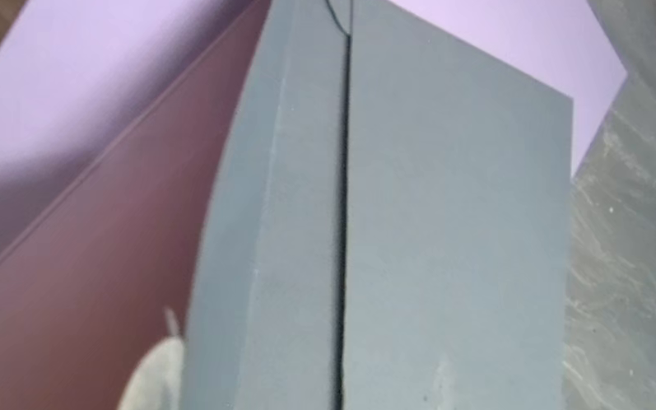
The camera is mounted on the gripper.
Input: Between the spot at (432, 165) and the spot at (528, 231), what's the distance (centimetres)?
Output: 4.3cm
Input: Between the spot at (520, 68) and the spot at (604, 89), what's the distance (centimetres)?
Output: 4.6cm
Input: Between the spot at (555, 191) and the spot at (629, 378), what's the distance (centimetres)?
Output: 6.6cm
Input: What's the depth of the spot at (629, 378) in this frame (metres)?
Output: 0.215m
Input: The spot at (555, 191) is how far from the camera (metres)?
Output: 0.201m
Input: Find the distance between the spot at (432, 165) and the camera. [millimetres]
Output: 165mm
